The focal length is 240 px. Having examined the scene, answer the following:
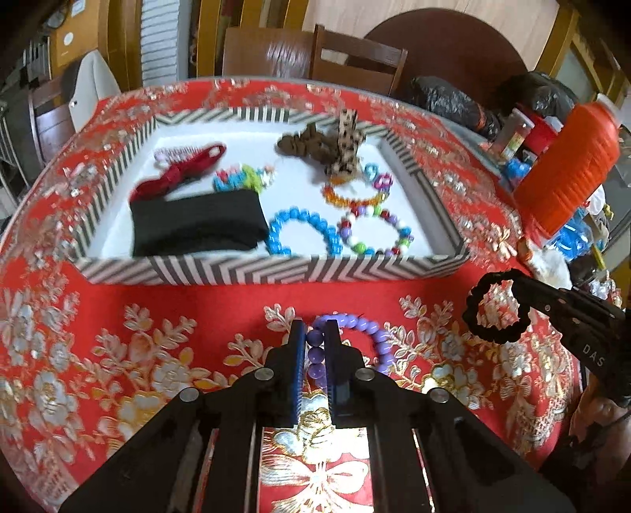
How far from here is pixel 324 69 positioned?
69.2 cm

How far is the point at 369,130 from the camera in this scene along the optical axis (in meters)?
0.30

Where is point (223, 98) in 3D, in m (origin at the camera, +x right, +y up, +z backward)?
(-0.171, 0.308, -0.347)

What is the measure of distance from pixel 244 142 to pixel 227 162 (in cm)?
4.8

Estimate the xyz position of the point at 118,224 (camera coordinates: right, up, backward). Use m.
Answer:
(-0.183, 0.037, -0.168)

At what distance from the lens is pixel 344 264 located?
16.0 cm

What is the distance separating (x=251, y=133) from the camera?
274mm

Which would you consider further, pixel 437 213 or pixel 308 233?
pixel 437 213

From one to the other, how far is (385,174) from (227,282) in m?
0.20

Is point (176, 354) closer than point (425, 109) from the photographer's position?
Yes

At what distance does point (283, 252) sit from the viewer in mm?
183

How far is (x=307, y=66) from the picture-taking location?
27.93 inches

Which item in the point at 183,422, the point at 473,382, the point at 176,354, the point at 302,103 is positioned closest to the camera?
the point at 183,422

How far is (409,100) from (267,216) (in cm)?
86.7

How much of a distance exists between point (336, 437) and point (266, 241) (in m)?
0.15

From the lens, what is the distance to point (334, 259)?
0.500 feet

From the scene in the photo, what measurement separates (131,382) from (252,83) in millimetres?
542

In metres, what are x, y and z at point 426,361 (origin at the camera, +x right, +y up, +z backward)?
(0.086, -0.075, -0.165)

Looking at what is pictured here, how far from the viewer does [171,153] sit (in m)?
0.23

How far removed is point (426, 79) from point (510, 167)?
1.574 feet

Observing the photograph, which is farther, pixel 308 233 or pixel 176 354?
pixel 308 233

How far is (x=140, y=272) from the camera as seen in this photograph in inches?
5.29

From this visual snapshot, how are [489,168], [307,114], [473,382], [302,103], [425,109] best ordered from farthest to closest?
1. [425,109]
2. [489,168]
3. [302,103]
4. [307,114]
5. [473,382]
